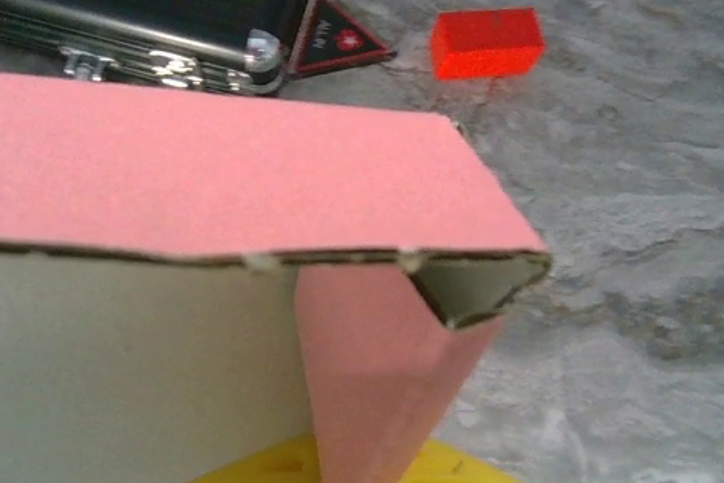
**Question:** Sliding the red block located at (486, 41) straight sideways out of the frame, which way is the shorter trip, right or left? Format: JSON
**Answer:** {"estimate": "right"}

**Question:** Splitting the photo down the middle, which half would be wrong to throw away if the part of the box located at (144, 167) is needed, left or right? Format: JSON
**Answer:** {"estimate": "left"}

